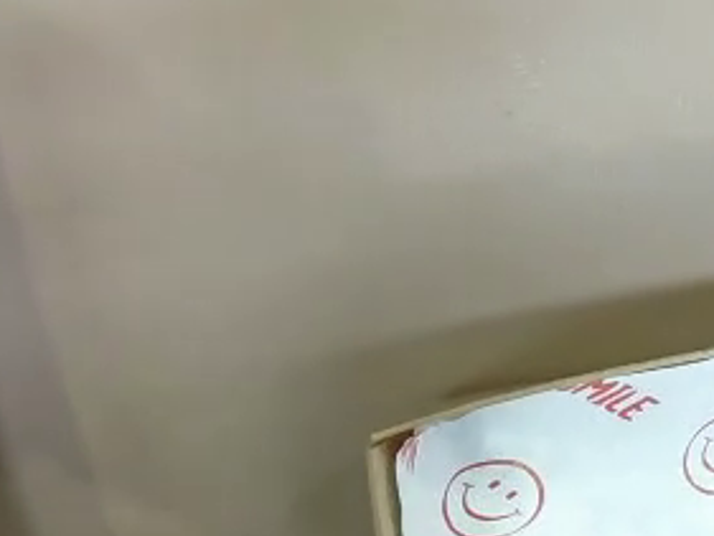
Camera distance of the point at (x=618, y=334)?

Maybe 160 millimeters.

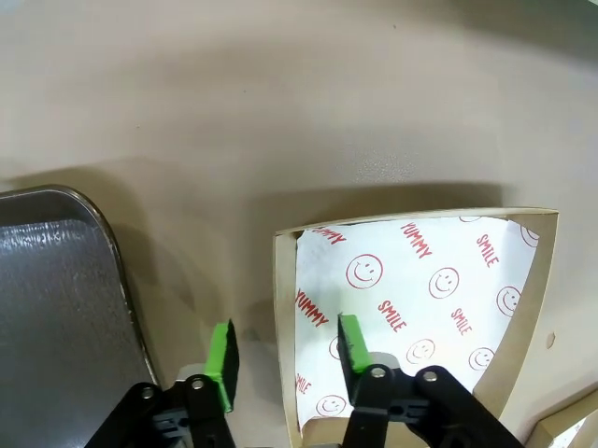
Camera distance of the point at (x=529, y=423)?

Maybe 222 millimeters.

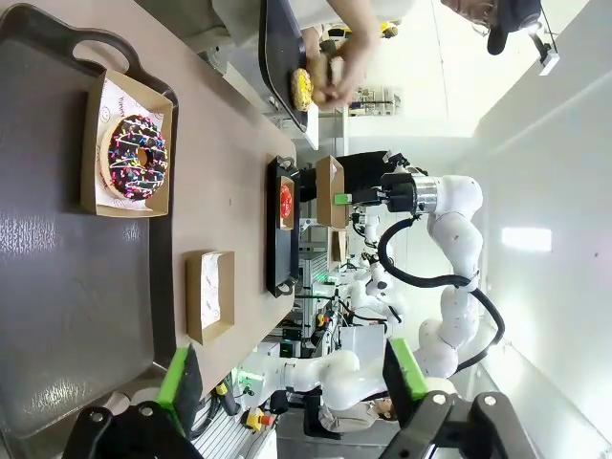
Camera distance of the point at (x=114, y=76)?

Maybe 293 millimeters.

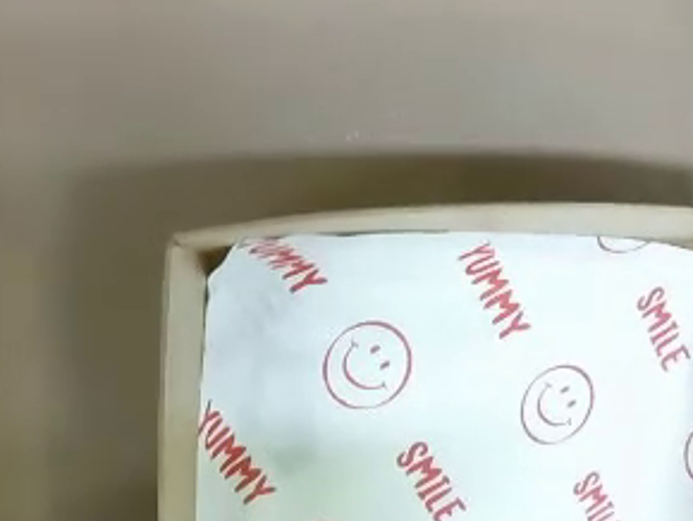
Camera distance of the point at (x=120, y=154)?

Maybe 149 millimeters.

